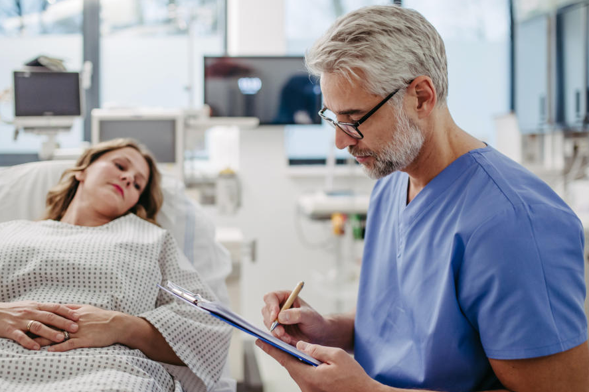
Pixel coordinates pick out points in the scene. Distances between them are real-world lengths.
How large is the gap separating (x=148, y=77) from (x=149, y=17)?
0.39m

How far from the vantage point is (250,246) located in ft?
7.99

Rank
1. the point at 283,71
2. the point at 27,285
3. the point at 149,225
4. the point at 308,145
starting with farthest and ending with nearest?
the point at 308,145, the point at 283,71, the point at 149,225, the point at 27,285

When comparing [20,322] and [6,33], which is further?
[6,33]

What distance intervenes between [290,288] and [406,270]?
2341mm

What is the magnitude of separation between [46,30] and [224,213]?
1.72 metres

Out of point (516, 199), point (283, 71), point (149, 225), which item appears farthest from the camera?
point (283, 71)

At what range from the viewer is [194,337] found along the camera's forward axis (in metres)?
1.34

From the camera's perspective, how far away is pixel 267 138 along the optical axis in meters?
3.29

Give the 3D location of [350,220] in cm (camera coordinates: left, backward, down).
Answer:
(-30, -289, 13)

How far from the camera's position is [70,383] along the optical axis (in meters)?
1.08

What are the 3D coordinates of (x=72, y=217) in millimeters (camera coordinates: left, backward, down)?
(679, -1664, 65)

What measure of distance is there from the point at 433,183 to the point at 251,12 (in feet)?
7.85

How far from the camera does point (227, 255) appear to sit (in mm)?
1902

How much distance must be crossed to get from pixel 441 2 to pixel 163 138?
2.34 m

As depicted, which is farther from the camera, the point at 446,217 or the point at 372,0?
the point at 372,0

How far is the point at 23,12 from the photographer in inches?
134

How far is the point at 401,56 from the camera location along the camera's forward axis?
1013 mm

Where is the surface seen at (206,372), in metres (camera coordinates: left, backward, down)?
(0.21, -1.33, 0.43)

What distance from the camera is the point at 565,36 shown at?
3.16 metres

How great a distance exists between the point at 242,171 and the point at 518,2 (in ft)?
6.62

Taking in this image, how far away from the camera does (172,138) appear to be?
243 cm

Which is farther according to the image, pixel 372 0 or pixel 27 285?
pixel 372 0
